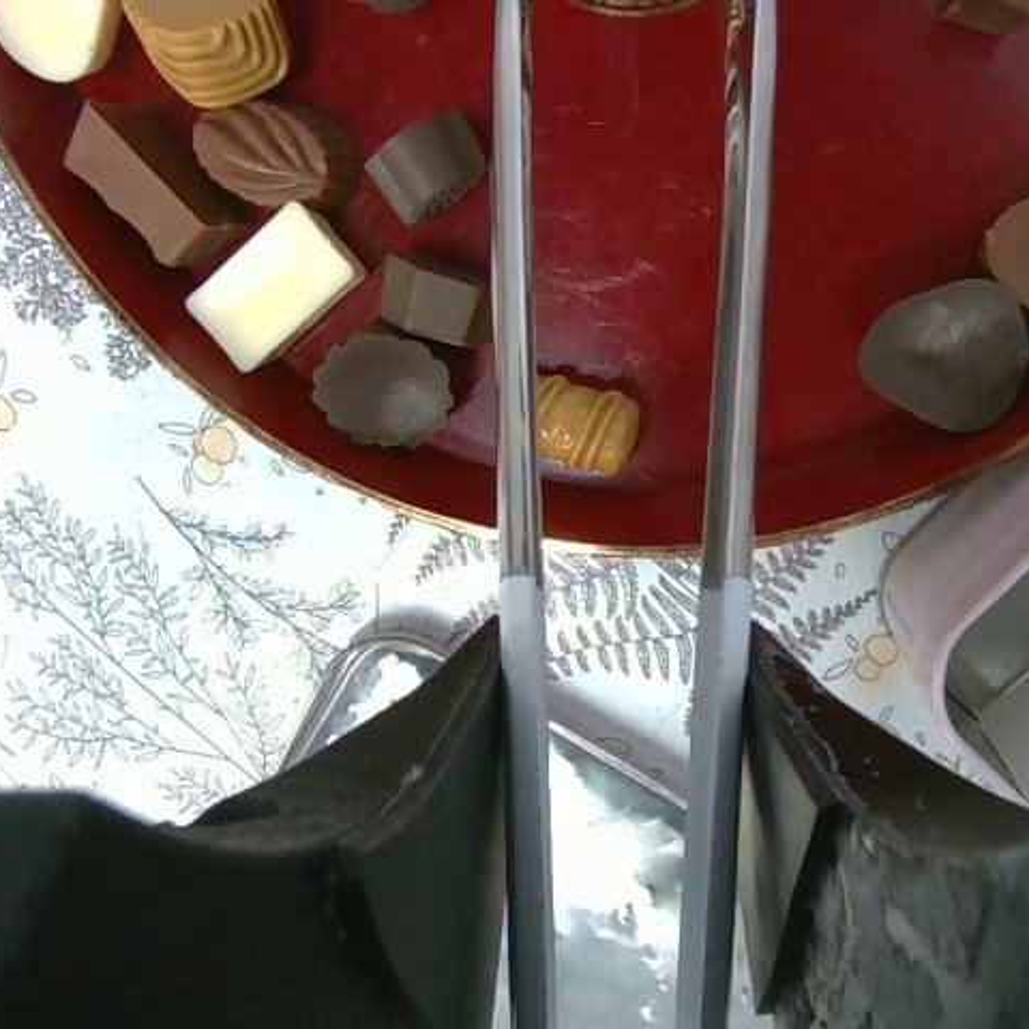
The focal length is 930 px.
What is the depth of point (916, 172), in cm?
20.3
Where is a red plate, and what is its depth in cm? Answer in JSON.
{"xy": [940, 123], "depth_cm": 20.0}
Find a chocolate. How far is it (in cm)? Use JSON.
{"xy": [131, 161], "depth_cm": 19.8}
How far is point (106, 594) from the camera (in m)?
0.252
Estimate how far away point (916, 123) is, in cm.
20.0
